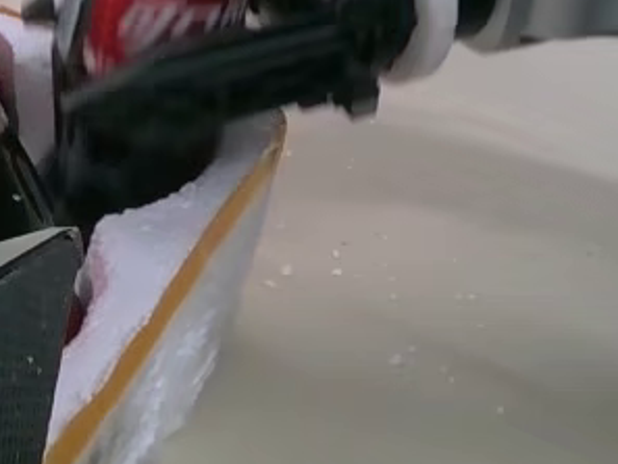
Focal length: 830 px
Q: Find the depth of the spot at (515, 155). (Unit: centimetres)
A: 45.4 centimetres
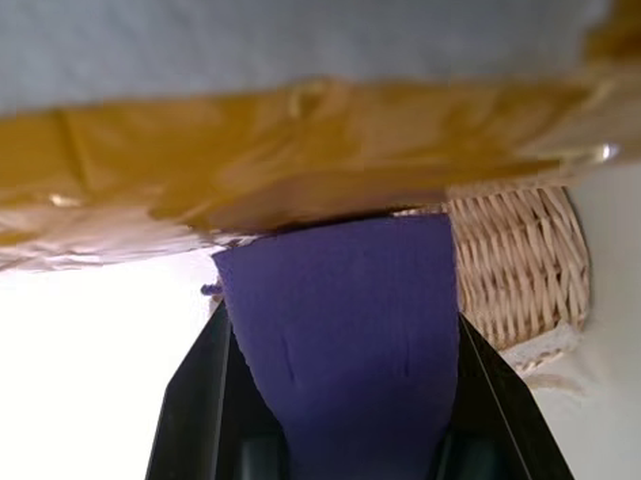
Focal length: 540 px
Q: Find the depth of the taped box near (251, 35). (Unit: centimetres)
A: 4.5 centimetres
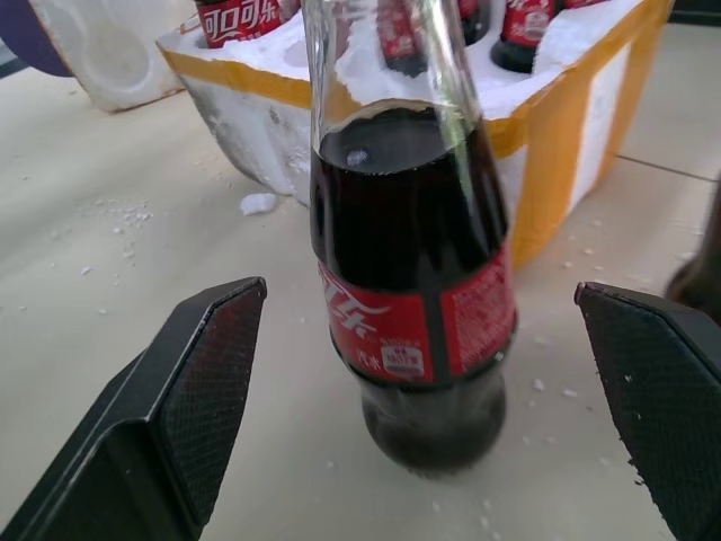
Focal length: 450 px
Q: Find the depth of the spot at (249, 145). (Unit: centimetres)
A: 27.7 centimetres
